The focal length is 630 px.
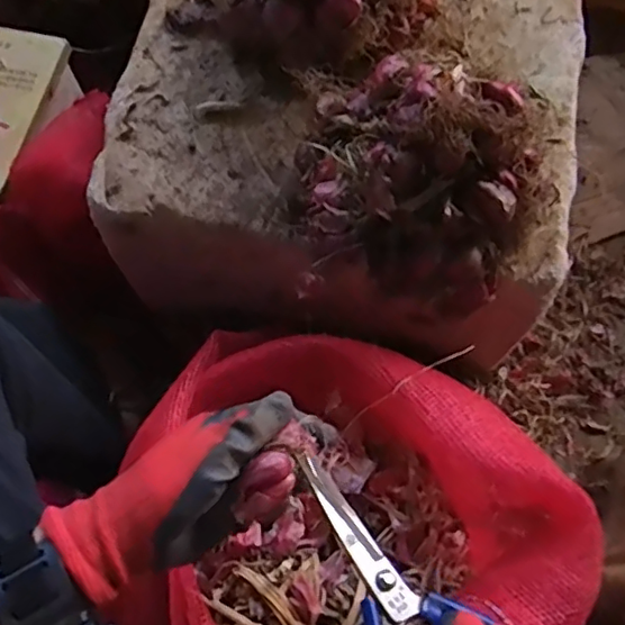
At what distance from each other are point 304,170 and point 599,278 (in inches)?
21.78

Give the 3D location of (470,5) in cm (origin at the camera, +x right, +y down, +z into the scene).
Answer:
(16.6, -32.3, 66.6)

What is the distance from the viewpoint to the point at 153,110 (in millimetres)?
627

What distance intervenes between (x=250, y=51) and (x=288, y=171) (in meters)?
0.138

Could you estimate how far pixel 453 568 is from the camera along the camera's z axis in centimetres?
54.0

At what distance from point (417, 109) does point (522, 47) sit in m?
0.268

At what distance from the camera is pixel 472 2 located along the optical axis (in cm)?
66.7

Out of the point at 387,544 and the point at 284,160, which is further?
the point at 284,160

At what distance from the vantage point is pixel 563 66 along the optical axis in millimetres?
634

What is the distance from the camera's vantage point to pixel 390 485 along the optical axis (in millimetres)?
559

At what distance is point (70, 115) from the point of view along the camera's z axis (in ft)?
2.572

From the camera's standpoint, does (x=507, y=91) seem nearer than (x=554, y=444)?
Yes

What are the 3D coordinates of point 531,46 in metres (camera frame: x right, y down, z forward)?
(0.222, -0.270, 0.644)

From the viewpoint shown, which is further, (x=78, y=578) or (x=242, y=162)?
(x=242, y=162)

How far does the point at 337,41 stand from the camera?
56.5cm

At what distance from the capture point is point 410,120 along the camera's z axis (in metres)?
0.454

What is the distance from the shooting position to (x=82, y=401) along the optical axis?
62.4 centimetres

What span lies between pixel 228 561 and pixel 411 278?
10.57 inches

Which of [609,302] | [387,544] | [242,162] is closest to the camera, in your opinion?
[387,544]

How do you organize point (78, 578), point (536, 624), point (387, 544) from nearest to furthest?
point (78, 578), point (536, 624), point (387, 544)

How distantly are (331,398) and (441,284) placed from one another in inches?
5.28

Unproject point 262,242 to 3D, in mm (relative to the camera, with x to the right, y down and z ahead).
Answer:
(-48, -67, 606)

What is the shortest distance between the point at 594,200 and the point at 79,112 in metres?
0.740
